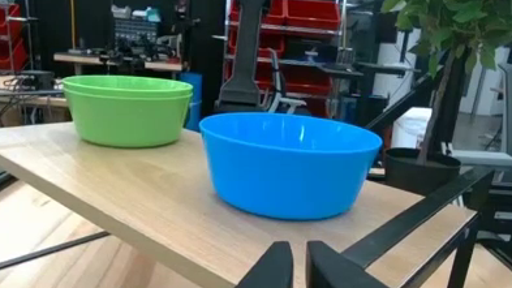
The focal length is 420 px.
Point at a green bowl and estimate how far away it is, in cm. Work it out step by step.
Pixel: (119, 121)
Edges: (72, 117), (184, 121)
Size in the image = √((184 − 72)² + (121 − 117)²) = 112 px
True size ≈ 9.9 cm
Distance from the camera = focal length × true size ÷ size in the image = 420 × 9.9 ÷ 112 = 37.1 cm
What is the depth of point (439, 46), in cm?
58.9
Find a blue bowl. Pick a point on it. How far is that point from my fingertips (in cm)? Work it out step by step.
Where the fingertips would meet: pixel (302, 264), depth ≈ 11.0 cm
Blue bowl: pixel (289, 162), depth ≈ 22.9 cm
Forward = object depth − fingertip depth = 22.9 − 11.0 = 11.9 cm
Right of the fingertips ≈ 0.4 cm
Down from the fingertips ≈ -3.4 cm
Distance = √(forward² + right² + down²) = √(11.9² + 0.4² + (-3.4)²) = 12.4 cm
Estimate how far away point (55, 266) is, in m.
0.480
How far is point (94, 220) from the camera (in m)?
0.249
